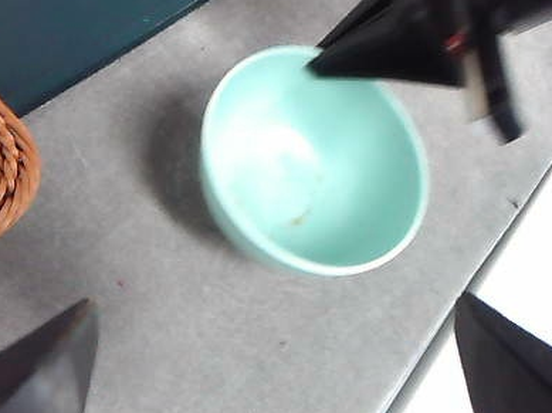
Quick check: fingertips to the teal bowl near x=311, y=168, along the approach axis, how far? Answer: 262 millimetres
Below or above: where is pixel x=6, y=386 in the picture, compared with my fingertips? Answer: below
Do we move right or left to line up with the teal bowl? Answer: right
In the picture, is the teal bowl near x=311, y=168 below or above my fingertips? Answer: above
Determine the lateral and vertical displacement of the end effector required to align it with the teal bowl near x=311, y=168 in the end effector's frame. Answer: right by 19 millimetres; down by 71 millimetres
